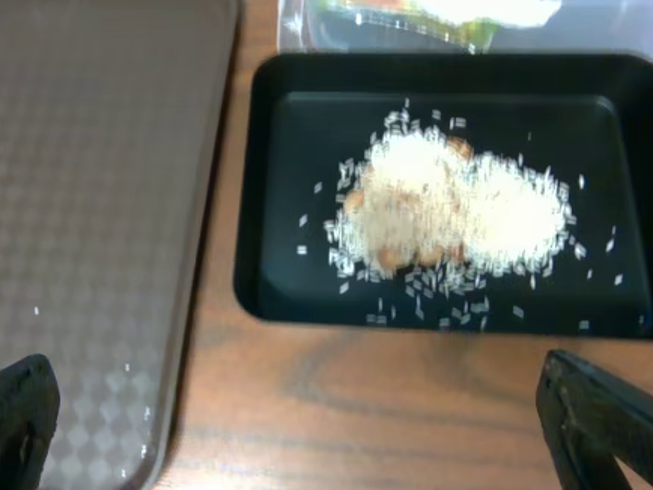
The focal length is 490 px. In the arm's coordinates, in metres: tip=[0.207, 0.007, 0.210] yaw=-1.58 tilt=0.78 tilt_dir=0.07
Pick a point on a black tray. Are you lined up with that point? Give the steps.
Black tray: at (574, 111)
Going straight down, the gripper lands at: (318, 395)
Gap right in the image ≈ 0.186 m
Gap up in the image ≈ 0.191 m
Image right, in the arm's axes = (cos(yaw), sin(yaw)) = (cos(-1.58), sin(-1.58)) = (-0.009, -1.000)
Image up, in the arm's axes = (-sin(yaw), cos(yaw)) = (1.000, -0.009)
Move = gap right × image right + gap up × image up = 0.186 × (-0.009, -1.000) + 0.191 × (1.000, -0.009) = (0.189, -0.188) m
New position = tip + move = (0.207, 0.007) + (0.189, -0.188) = (0.396, -0.181) m
Length of the move = √(0.189² + (-0.188)²) = 0.267 m
Lined up (within 0.02 m)? 0.267 ≥ 0.02, so no
